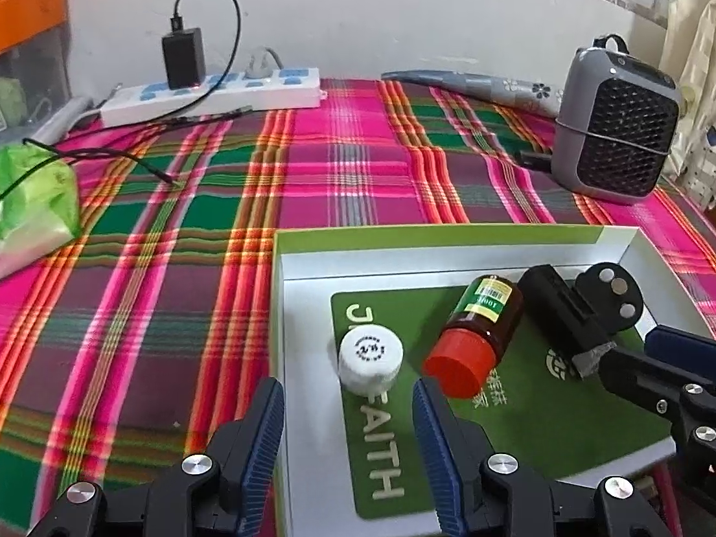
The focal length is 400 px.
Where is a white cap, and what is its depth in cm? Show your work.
Pixel: (369, 352)
Endpoints: (355, 394), (382, 327)
Apparent size = sqrt((382 - 355)**2 + (394 - 327)**2) = 72 px
Actual size ~ 3.2 cm
Distance from the camera = focal length * actual size / apparent size = 400 * 3.2 / 72 = 17.8 cm
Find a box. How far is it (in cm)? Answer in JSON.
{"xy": [319, 267], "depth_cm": 21.4}
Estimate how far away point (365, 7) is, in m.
0.494
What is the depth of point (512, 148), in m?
0.357
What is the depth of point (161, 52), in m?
0.492
